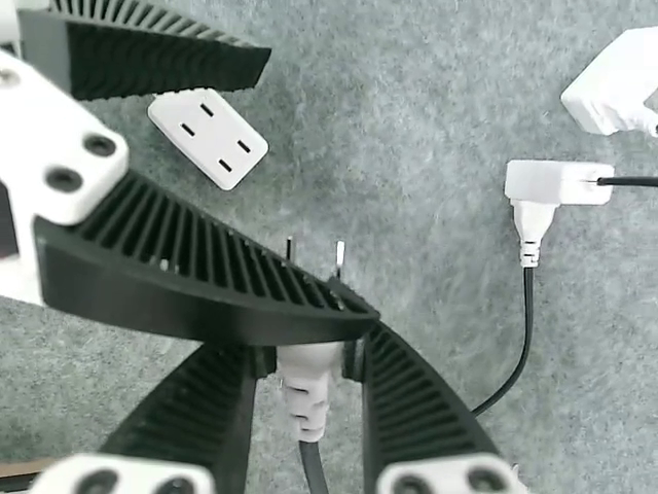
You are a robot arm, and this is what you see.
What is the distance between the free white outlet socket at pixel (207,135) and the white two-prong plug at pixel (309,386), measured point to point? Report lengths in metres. 0.132 m
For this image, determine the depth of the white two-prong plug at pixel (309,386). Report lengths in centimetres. 12.6 cm
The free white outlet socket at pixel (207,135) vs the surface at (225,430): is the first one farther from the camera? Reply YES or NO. YES
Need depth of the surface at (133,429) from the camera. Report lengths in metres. 0.081 m
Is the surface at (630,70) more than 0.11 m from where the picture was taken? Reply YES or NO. YES
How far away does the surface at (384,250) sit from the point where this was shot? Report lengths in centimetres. 25.5 cm
